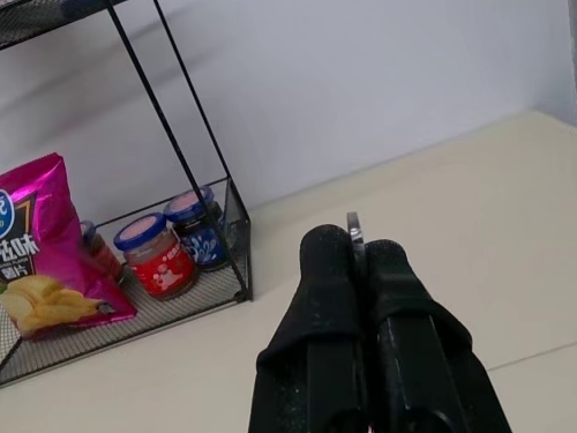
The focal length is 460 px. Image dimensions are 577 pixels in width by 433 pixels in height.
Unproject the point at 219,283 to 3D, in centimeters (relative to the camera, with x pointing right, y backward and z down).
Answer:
(-7.4, -49.6, 7.3)

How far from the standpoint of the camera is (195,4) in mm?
554

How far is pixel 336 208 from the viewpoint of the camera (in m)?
0.560

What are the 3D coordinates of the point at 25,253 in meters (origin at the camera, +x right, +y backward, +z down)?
(-0.253, -0.444, 0.036)

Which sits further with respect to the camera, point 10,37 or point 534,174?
point 534,174

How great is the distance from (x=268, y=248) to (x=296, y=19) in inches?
11.30

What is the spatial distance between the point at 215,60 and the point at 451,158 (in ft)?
1.065

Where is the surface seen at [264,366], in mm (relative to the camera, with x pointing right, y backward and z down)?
(-3, -66, 22)

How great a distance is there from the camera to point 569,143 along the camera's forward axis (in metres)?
0.501

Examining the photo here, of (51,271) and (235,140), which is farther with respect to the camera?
(235,140)

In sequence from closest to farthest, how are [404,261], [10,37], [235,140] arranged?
1. [404,261]
2. [10,37]
3. [235,140]

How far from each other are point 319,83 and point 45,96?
35.2 cm

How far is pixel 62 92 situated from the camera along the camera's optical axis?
23.26 inches

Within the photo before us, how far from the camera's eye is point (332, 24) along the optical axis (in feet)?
1.880

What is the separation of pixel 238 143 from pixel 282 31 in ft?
0.506

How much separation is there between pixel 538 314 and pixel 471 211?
0.540 feet

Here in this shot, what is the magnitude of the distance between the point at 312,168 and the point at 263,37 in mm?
183

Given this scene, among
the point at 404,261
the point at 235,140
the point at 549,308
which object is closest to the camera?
the point at 404,261

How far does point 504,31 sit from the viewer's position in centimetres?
58.4

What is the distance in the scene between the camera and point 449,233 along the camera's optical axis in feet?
1.396

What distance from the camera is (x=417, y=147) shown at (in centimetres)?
64.2

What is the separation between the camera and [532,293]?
1.041 ft
